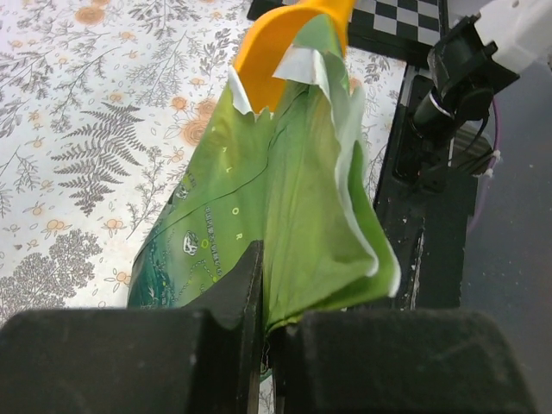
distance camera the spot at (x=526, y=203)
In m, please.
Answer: about 0.458 metres
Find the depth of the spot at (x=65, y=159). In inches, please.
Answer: about 15.3 inches
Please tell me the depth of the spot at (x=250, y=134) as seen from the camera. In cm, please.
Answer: about 17.8 centimetres
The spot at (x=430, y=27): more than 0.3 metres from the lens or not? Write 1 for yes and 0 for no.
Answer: 1
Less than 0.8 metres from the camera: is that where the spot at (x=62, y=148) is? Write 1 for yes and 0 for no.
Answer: 1
